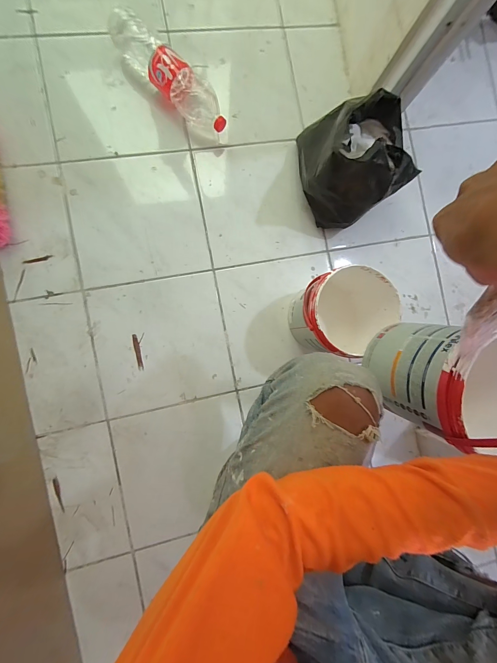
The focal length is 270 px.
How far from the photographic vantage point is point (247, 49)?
0.70m

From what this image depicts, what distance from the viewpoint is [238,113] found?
2.243ft

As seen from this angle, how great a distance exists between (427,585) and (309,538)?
378 millimetres

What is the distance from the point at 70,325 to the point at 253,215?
49.8 cm

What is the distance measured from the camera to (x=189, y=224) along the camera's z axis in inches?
26.14

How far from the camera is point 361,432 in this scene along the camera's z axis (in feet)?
0.95

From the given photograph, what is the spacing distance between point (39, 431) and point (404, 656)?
730mm

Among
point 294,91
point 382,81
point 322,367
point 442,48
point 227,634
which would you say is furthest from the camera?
point 294,91

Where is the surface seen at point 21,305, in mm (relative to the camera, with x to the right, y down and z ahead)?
(-496, -58, 601)

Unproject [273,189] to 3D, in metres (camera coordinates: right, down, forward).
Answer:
(0.064, -0.358, 0.683)

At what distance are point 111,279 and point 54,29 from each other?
59.8cm

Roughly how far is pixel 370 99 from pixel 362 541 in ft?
2.33

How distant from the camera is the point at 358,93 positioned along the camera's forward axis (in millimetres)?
701

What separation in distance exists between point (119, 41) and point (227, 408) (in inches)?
33.19

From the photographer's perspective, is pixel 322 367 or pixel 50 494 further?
pixel 50 494

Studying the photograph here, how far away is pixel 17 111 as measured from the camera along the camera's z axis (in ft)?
2.02

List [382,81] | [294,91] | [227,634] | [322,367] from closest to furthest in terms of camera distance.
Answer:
[227,634] < [322,367] < [382,81] < [294,91]

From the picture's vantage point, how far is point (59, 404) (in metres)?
0.61

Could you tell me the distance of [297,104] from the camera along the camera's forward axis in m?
0.70

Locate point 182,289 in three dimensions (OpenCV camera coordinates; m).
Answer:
(-0.156, -0.101, 0.653)

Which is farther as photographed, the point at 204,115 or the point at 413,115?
the point at 413,115

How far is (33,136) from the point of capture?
24.72 inches

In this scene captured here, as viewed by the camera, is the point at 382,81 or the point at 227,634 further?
the point at 382,81
